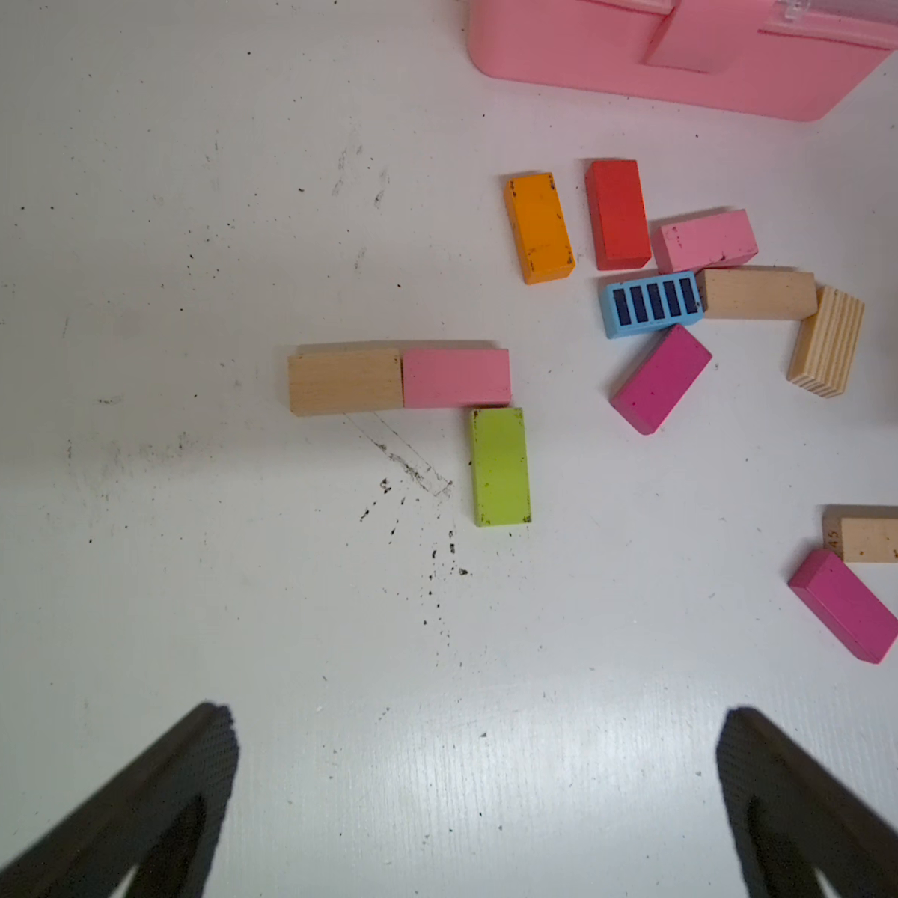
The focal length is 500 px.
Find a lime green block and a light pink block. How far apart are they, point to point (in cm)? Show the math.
Lime green block: at (499, 466), depth: about 27.0 cm
Light pink block: at (456, 379), depth: about 27.4 cm
Difference in the image plane: about 5.0 cm
Depth difference = 27.4 - 27.0 = 0.4 cm
Distance = sqrt(difference in the image plane^2 + depth difference^2) = sqrt(5.0^2 + 0.4^2) = 5.0 cm
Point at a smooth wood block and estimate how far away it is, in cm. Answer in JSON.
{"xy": [345, 381], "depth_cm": 26.6}
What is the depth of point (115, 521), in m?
0.256
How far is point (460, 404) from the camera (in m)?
0.276
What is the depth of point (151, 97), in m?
0.287
